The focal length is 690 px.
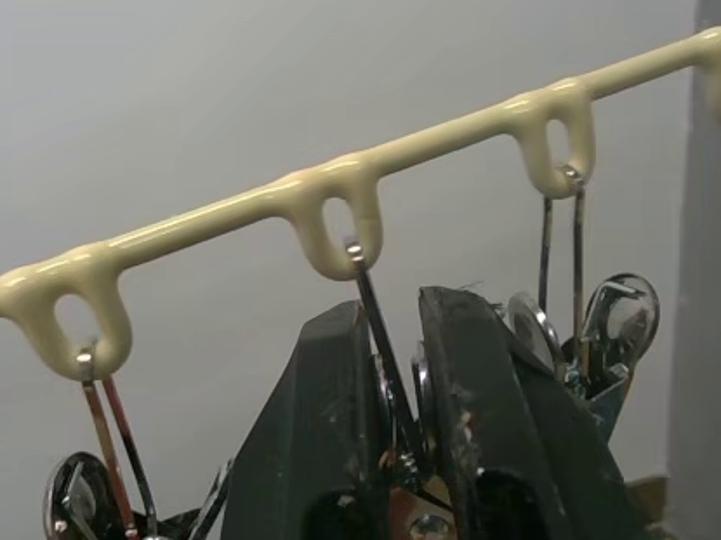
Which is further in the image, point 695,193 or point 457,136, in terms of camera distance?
point 695,193

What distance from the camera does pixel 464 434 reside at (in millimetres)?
70

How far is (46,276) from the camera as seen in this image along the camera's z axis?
0.111 meters

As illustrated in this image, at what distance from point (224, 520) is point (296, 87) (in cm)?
67.0

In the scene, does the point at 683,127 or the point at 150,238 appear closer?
the point at 150,238

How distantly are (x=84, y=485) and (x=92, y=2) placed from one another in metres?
0.579

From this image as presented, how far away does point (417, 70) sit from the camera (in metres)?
0.732

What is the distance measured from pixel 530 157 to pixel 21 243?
2.141ft

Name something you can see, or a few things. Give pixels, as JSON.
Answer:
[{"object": "metal clip", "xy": [379, 322]}]

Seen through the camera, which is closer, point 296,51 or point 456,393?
point 456,393

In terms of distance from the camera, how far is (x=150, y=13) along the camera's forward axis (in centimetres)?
64.0

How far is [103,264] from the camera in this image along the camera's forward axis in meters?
0.114

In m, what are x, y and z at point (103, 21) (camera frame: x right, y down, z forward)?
(-0.238, -0.230, 0.631)

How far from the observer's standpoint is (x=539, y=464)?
0.219 ft

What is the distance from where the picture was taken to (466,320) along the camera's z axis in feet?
0.295

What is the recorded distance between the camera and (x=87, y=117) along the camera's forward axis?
2.151 feet

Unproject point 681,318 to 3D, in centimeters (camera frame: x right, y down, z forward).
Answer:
(42.7, 6.5, 91.1)

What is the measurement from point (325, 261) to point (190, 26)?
0.600 m
